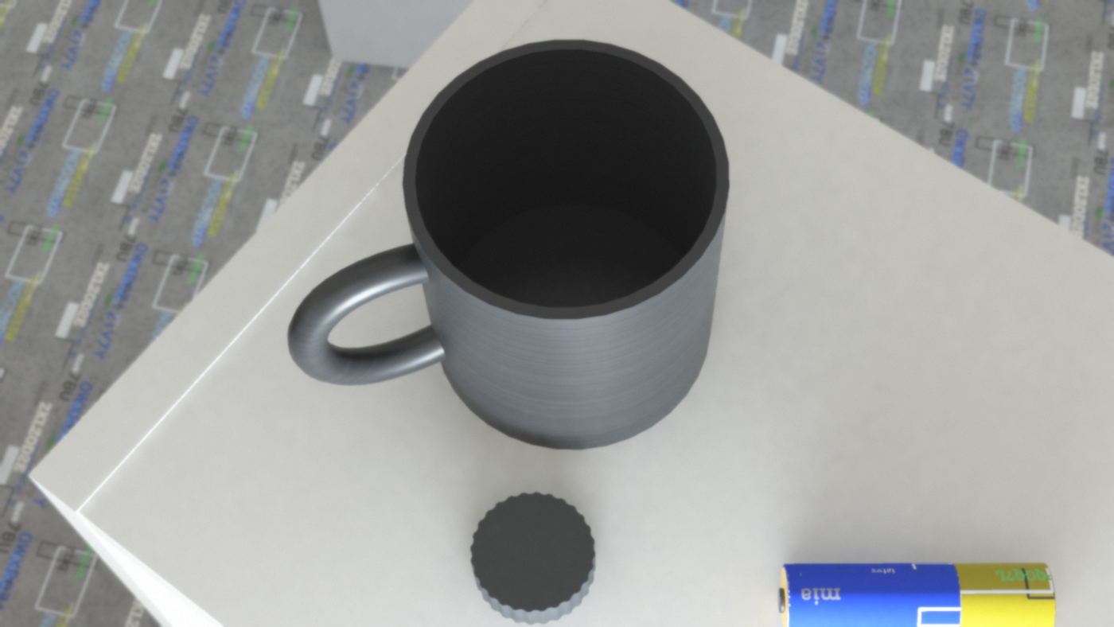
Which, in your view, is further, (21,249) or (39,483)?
(21,249)

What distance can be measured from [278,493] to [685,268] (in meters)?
0.134

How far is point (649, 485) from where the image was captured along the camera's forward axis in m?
0.432

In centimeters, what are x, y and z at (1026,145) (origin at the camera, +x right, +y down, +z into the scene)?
(60.7, -21.8, 211.4)

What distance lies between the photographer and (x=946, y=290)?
455 millimetres

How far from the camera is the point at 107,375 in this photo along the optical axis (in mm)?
2004

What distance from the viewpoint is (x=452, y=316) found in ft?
1.284

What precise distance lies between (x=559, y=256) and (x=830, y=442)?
0.298ft

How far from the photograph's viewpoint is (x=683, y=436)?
43.8 cm

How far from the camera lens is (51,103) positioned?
2.186m

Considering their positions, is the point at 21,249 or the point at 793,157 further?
the point at 21,249

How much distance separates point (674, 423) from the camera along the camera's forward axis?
1.442 ft

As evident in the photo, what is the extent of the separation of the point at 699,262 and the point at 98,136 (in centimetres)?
191.1

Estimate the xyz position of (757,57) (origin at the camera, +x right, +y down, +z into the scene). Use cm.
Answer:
(6.0, -7.7, 49.2)

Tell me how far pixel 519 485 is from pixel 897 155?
0.487ft

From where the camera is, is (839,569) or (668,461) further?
(668,461)

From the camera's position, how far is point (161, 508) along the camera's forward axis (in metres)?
0.433
